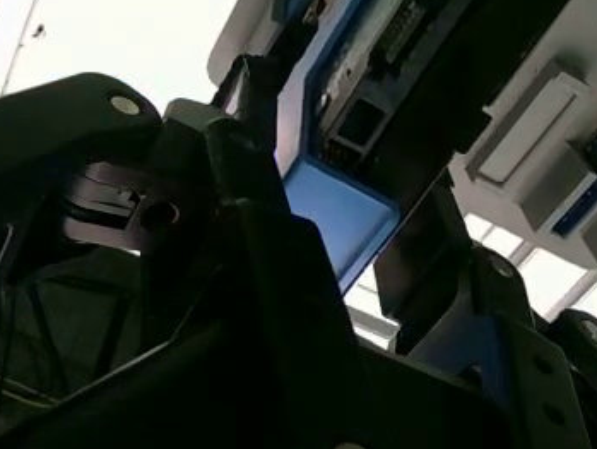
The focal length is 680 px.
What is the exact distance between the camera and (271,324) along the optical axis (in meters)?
0.076

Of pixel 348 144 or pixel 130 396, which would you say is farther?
pixel 348 144

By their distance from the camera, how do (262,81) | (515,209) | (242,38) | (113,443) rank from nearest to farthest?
(113,443) → (262,81) → (242,38) → (515,209)

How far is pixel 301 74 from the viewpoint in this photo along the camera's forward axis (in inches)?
5.43

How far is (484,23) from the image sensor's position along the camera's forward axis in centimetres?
10.7

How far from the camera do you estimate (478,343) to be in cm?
10.2

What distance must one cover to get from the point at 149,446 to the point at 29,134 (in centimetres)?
4.5

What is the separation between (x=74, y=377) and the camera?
4.307ft

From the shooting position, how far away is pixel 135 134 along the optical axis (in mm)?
102

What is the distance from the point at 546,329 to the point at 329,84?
0.190 feet

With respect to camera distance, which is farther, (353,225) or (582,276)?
(582,276)

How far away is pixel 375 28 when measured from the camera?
0.377 ft

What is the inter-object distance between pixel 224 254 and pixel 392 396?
0.093ft

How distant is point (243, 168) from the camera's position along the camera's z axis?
0.350ft

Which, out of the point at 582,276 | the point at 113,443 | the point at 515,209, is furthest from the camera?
the point at 582,276

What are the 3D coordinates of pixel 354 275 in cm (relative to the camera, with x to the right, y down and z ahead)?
(1.0, 0.9, 12.6)

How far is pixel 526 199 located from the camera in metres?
0.296

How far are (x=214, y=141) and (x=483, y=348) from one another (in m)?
0.053

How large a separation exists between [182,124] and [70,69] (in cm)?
18.1

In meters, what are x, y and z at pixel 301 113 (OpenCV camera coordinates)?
(0.001, -0.020, 0.124)

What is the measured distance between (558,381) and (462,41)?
0.054 meters

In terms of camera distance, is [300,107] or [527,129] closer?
[300,107]

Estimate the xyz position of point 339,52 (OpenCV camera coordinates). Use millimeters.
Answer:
(8, -33, 127)
